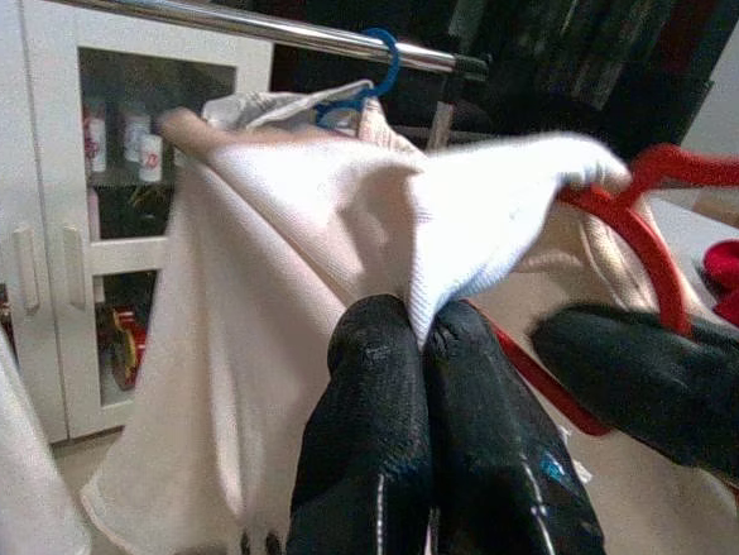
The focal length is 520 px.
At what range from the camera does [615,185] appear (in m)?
0.127

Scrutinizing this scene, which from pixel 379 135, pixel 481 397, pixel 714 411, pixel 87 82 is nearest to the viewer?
pixel 481 397

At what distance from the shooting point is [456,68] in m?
0.572

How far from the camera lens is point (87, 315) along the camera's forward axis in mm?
908

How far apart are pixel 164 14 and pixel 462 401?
417 millimetres

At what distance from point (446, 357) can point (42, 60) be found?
2.754 ft

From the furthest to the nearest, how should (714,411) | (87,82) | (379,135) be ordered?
1. (87,82)
2. (379,135)
3. (714,411)

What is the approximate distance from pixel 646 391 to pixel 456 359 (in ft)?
0.250

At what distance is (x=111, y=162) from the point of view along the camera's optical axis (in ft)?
2.750

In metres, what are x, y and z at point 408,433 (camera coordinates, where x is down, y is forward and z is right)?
(0.018, 0.060, 0.005)

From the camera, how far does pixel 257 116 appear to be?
0.532 metres

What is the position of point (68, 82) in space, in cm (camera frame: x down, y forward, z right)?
(-28.0, 73.1, -43.3)

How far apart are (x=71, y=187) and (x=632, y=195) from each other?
861mm

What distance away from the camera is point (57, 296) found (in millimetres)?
859

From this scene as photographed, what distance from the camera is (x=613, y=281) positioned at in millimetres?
146

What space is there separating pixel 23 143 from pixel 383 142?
553 millimetres

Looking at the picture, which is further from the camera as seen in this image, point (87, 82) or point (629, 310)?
point (87, 82)

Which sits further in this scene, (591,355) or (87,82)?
(87,82)

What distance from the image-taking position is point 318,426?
65 mm

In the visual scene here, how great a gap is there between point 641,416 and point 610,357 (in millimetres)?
16

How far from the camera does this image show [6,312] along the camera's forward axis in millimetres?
824

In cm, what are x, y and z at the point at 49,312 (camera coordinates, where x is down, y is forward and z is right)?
(6.1, 86.3, -54.6)

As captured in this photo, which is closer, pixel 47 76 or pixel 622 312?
pixel 622 312
